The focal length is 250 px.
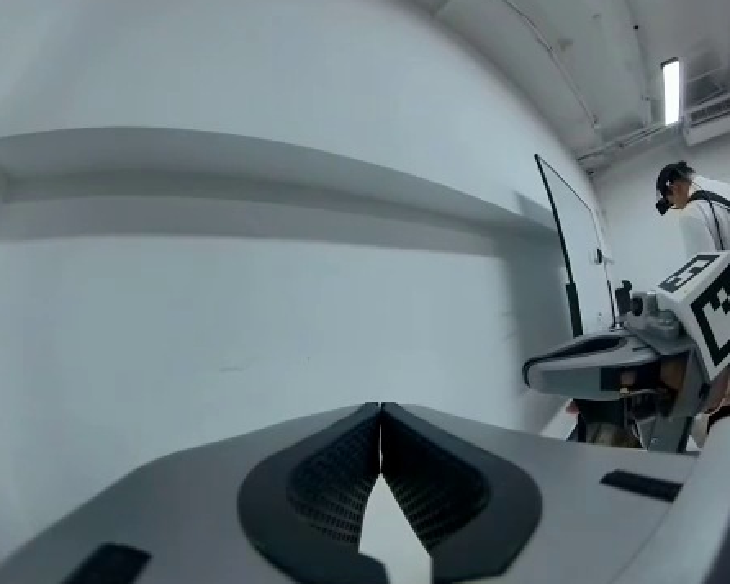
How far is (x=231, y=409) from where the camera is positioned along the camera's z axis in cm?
46.4

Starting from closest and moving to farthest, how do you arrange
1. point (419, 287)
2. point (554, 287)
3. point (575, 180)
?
point (419, 287) → point (554, 287) → point (575, 180)

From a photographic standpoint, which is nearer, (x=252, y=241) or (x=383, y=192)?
(x=252, y=241)

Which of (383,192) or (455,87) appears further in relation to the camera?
(455,87)

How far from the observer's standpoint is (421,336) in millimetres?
746

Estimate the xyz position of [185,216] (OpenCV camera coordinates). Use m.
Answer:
(-0.393, -0.159, 0.462)

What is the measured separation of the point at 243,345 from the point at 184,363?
4.97 inches

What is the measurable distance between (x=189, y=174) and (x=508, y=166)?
1.250 m

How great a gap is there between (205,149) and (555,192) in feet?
4.140

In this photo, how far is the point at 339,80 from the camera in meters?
0.534

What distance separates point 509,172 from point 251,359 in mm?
1259

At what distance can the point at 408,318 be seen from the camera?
0.731 m

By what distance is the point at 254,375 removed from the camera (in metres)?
0.500

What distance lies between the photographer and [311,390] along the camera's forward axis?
1.833ft

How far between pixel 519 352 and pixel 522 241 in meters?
0.635

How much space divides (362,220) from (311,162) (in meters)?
0.232

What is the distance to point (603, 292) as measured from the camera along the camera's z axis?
114.1 cm

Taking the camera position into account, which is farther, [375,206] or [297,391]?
[375,206]

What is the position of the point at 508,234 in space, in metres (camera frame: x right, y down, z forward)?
(0.747, -0.295, 1.150)

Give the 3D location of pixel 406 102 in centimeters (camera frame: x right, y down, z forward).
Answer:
(12.9, -61.1, 66.1)

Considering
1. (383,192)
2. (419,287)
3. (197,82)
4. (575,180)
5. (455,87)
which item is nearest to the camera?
(197,82)

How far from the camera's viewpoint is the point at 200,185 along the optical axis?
0.482 meters

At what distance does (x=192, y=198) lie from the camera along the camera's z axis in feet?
1.546
